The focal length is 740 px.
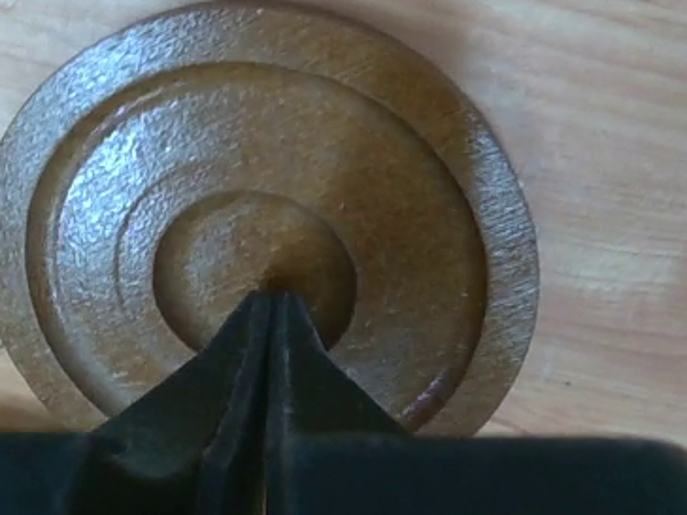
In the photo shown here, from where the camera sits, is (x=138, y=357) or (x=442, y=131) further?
(x=138, y=357)

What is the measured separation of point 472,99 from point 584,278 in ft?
0.142

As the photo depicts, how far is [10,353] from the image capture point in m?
0.158

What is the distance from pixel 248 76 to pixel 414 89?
0.030 metres

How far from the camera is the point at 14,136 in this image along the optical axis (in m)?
0.138

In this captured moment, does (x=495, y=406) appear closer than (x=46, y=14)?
No

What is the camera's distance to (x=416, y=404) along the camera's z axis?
157mm

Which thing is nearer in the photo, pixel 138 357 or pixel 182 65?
pixel 182 65

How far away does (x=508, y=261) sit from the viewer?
0.143 metres

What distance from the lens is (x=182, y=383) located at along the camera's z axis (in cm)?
9.6

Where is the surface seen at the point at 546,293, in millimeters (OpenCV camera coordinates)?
(41, 7, 151)

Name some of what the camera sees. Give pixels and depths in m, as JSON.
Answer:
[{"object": "dark brown round wooden coaster", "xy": [178, 183], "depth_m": 0.141}]

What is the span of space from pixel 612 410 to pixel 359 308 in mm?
60

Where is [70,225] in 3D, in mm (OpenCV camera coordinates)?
(-55, -6, 145)

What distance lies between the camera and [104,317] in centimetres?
15.4

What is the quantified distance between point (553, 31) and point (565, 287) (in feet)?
0.167

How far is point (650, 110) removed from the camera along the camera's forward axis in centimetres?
13.3

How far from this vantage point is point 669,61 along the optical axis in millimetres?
129
